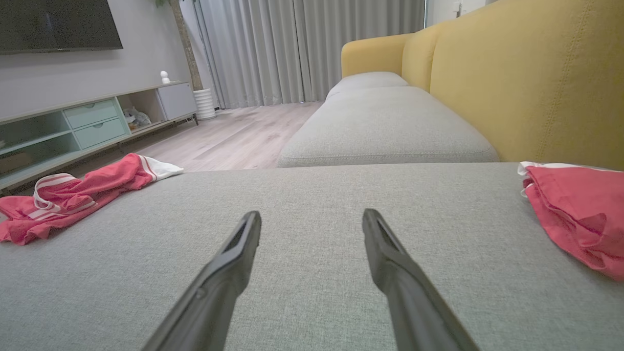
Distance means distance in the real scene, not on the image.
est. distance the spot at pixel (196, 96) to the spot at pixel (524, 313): 351 cm
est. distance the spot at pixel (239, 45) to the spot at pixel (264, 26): 44 cm
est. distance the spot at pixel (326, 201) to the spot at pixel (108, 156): 261 cm
